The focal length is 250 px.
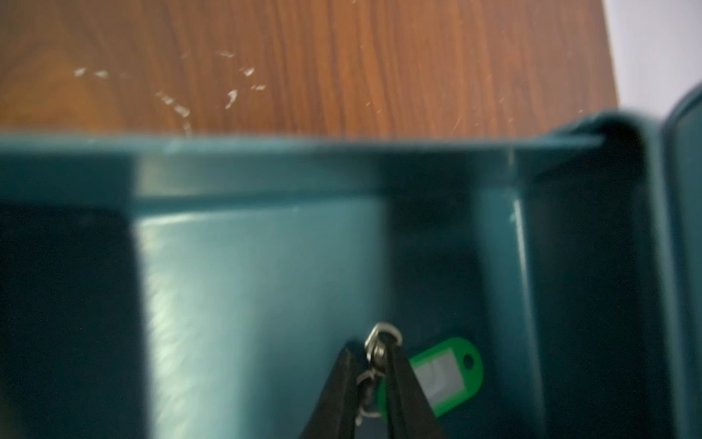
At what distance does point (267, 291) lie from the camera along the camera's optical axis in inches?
4.04

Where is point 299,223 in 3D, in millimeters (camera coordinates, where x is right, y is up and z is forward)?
(-22, -2, 105)

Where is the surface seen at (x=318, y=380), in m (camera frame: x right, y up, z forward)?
(-0.014, -0.064, 0.107)

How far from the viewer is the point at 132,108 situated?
0.491 ft

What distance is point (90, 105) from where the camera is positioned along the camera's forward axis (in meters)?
0.142

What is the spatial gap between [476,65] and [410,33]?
9.2cm

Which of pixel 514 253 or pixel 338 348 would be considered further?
pixel 514 253

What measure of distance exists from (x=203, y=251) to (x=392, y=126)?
0.184 m

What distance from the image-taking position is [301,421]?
0.344 ft

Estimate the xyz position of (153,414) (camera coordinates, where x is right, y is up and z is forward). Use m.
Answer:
(-0.071, -0.066, 0.091)

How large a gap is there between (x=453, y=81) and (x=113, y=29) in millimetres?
275

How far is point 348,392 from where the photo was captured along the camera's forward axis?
0.236 ft

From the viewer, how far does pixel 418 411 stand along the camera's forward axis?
0.205 ft

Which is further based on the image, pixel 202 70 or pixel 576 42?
pixel 576 42

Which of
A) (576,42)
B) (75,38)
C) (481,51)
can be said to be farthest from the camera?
(576,42)

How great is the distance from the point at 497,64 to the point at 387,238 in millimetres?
303

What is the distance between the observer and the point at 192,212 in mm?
90

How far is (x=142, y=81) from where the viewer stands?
0.153m

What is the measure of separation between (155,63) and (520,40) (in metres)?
0.403

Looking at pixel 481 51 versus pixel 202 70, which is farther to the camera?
pixel 481 51

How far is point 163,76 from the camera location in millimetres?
158

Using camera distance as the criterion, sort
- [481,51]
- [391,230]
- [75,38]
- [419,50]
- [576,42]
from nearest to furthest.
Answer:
[391,230], [75,38], [419,50], [481,51], [576,42]

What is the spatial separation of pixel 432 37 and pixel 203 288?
0.292 m
